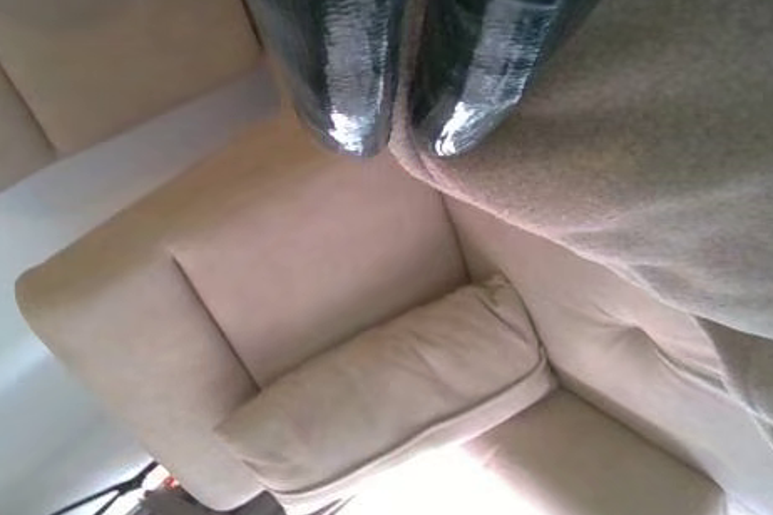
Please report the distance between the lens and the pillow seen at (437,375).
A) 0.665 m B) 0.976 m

B

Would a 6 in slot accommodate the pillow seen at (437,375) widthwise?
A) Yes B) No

B

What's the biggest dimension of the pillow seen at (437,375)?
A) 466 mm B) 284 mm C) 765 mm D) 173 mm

A

